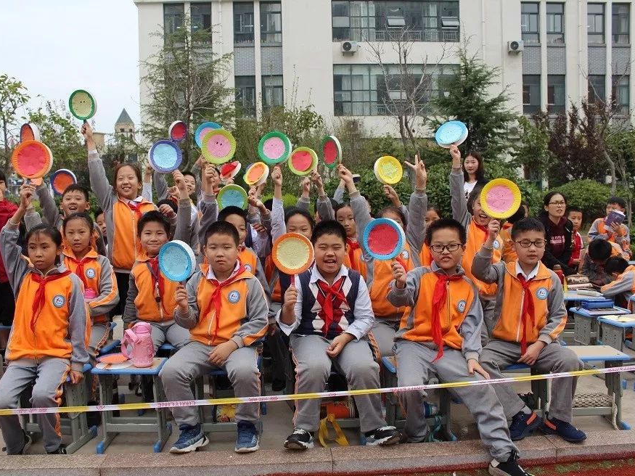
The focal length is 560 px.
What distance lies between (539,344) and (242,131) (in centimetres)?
1372

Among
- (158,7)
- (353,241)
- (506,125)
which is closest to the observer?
(353,241)

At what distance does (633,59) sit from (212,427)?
29.0 metres

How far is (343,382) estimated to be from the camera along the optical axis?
13.6ft

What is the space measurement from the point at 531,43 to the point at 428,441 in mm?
26458

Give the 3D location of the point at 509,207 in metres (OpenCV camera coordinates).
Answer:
(1.47, -0.24, 4.35)

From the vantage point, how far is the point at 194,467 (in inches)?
137

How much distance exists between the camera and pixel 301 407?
145 inches

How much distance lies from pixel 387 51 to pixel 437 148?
35.8 feet

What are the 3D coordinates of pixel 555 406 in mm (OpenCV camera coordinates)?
(1606, 1139, 3834)

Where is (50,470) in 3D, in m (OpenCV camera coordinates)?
(-1.66, 1.45, 3.48)

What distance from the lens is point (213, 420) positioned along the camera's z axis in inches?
158

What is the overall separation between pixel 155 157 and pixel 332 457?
3.02m

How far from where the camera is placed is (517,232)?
4.18 metres

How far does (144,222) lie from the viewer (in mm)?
4556

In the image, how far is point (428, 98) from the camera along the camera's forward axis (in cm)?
2392

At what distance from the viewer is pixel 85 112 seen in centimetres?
525

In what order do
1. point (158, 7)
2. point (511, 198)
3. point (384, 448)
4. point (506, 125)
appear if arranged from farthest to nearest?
point (158, 7)
point (506, 125)
point (511, 198)
point (384, 448)

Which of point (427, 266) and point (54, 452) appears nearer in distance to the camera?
point (54, 452)

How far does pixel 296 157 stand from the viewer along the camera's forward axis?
18.7 ft

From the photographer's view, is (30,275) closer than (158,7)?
Yes

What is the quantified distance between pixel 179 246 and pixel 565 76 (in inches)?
1062
